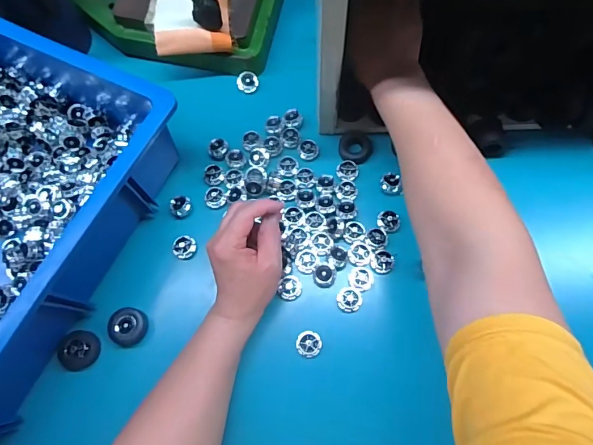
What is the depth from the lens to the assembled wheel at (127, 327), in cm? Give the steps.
Opposite edges: (107, 326), (148, 326)
Actual span across the view ≈ 4.4 cm
Apparent span = 148 - 107 = 41 px
Focal length ≈ 410 px
Distance from the camera = focal length * actual span / apparent span = 410 * 4.4 / 41 = 44.0 cm
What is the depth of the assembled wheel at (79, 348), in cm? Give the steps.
Opposite edges: (57, 350), (100, 350)
Actual span across the view ≈ 4.5 cm
Apparent span = 100 - 57 = 43 px
Distance from the camera = focal length * actual span / apparent span = 410 * 4.5 / 43 = 42.9 cm
